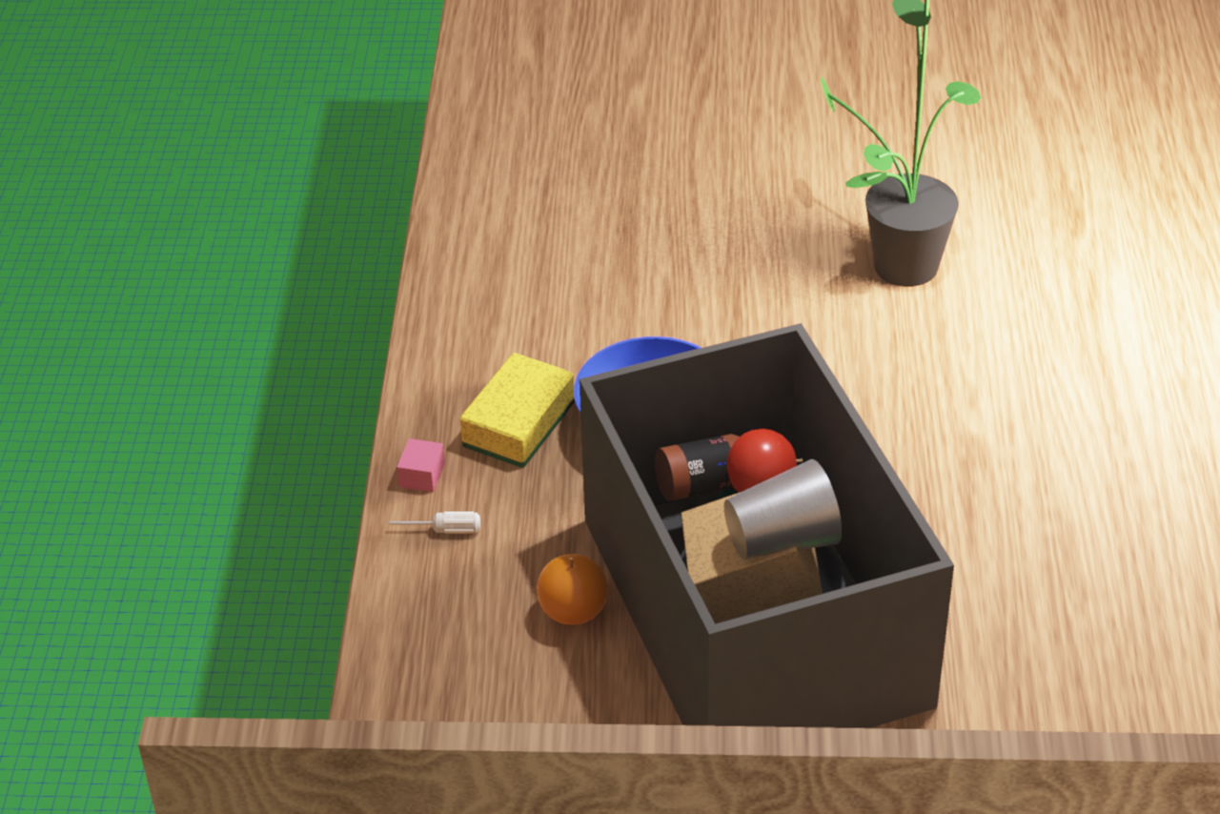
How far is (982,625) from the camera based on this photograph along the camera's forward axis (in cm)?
193.5

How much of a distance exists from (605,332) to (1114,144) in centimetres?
60.5

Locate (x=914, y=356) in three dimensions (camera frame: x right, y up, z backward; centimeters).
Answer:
(28.8, 4.8, -218.3)

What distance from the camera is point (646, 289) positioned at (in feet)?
7.42

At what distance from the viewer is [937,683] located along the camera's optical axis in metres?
1.85

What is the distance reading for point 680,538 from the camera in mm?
2012

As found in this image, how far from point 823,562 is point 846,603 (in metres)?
0.21

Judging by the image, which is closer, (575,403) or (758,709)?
(758,709)

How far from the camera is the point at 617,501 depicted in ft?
6.21

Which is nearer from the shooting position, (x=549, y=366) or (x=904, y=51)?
(x=549, y=366)

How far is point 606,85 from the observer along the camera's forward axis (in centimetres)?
251.5

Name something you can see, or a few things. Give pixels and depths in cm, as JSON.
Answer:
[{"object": "screwdriver", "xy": [450, 522], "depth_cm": 201.2}, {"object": "bottle", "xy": [694, 467], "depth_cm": 193.5}]

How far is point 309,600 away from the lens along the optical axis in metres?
2.80

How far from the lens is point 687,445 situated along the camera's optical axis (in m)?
1.95

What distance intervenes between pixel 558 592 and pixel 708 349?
0.788 feet

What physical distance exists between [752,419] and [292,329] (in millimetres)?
1290

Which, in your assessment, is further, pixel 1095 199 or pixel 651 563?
pixel 1095 199

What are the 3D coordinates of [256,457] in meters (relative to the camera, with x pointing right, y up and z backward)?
(-0.457, -0.065, -2.984)
